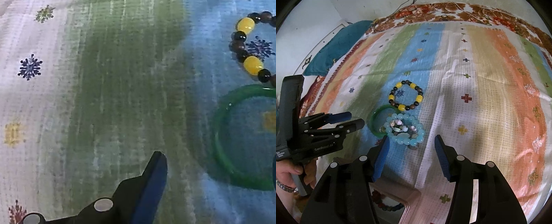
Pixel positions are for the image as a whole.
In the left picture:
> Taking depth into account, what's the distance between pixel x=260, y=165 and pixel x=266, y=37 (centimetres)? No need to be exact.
10 centimetres.
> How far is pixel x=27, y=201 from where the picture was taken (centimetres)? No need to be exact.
16 centimetres.
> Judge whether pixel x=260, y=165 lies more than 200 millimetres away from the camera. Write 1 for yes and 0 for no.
0
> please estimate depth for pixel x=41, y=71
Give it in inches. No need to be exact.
8 inches.
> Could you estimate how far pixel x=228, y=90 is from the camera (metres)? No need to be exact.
0.17 metres.
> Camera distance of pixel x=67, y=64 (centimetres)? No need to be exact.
20 centimetres.
